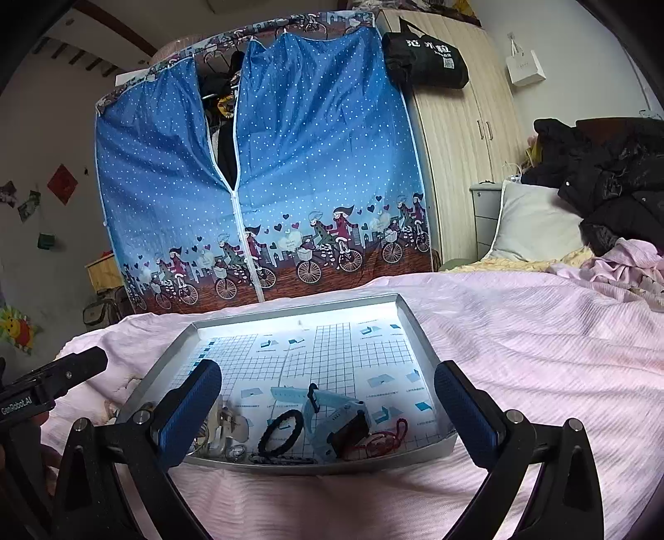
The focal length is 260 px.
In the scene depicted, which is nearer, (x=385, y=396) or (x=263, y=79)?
(x=385, y=396)

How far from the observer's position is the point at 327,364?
295 mm

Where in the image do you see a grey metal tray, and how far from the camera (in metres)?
[419,337], 0.271 metres

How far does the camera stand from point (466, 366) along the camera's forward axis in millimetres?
222

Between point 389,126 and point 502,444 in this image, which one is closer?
point 502,444

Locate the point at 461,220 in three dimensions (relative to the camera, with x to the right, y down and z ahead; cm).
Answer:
(63.2, -32.6, 105.7)

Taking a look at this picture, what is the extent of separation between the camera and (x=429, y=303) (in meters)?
0.375

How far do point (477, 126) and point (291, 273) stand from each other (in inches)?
44.87

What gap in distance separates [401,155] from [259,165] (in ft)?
1.883

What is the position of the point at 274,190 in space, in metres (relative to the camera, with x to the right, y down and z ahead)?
(-0.203, -0.377, 0.909)

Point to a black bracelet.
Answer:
(284, 430)

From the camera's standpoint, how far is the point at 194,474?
164mm

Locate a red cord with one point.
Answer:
[388,438]

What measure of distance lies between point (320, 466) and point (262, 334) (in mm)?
265

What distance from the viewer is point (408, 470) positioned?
14.7 cm

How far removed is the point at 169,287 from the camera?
101.2 centimetres

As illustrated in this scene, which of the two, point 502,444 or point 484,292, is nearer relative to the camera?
point 502,444

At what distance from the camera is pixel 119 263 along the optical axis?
3.254 feet

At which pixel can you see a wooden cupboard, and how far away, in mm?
(461,166), 967 mm

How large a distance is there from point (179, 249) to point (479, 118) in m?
1.529

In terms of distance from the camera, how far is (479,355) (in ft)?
0.733

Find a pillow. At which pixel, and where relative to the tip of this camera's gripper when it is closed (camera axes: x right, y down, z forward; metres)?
[535, 224], offset (0.580, -0.217, 0.390)

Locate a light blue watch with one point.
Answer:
[332,411]
